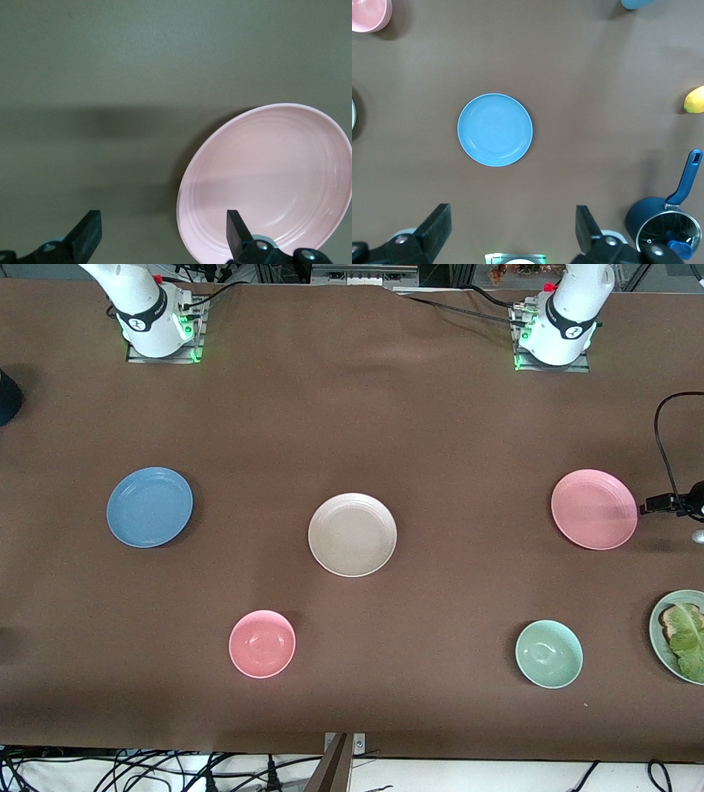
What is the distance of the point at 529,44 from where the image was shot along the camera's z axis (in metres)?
0.54

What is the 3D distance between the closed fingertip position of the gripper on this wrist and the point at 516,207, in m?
0.51

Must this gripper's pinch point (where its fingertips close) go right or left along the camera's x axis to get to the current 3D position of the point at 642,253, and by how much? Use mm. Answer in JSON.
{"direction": "right", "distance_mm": 63}

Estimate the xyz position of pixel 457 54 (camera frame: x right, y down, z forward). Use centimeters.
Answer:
(-18.5, -20.3, 54.7)

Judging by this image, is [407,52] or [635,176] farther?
[635,176]

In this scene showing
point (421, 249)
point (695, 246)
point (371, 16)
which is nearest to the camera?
point (421, 249)

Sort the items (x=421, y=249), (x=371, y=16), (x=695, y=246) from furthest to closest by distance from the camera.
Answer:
(x=695, y=246), (x=371, y=16), (x=421, y=249)

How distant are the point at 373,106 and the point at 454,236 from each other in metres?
0.45

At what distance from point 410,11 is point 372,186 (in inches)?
20.04

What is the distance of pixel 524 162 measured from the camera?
612mm

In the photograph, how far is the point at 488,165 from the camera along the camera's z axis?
1.972ft

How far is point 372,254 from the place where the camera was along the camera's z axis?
102 millimetres

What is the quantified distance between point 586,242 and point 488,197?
558mm

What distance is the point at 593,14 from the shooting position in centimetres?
52.3

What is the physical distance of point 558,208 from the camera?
2.117ft

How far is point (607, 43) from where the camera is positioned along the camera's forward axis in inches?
21.17

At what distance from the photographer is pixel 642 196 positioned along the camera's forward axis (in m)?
0.63

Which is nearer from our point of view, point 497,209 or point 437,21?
point 437,21

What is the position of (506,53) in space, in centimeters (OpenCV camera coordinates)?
(-5.8, -20.5, 54.5)

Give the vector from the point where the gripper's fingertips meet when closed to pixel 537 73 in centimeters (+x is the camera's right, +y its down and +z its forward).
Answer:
(3.1, -21.4, 39.2)

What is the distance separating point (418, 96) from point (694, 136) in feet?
2.53

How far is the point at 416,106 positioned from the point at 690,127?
0.76 m

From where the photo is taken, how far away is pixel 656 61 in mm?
546

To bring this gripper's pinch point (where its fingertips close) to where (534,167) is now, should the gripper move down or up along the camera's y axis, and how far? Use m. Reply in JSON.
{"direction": "down", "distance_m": 0.039}

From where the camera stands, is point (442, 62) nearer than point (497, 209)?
Yes

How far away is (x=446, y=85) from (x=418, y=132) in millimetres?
156

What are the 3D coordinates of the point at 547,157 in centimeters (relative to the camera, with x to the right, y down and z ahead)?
(5.2, 7.0, 60.8)
